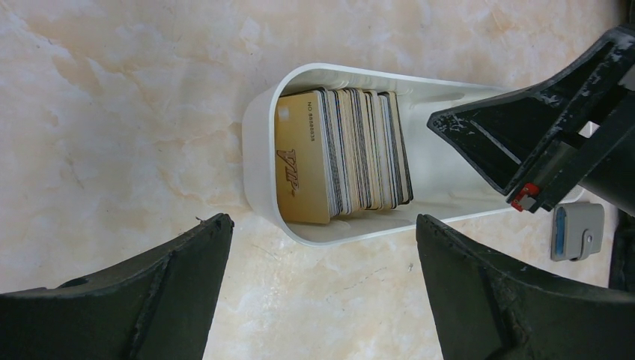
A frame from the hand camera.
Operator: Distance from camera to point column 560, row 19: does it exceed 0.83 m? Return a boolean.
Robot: False
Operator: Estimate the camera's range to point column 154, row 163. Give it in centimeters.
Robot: 21.3
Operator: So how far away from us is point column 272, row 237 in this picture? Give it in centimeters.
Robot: 25.5
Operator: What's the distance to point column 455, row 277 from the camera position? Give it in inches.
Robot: 4.1
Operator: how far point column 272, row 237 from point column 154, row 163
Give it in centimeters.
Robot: 10.0
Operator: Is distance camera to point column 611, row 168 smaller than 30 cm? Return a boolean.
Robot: True
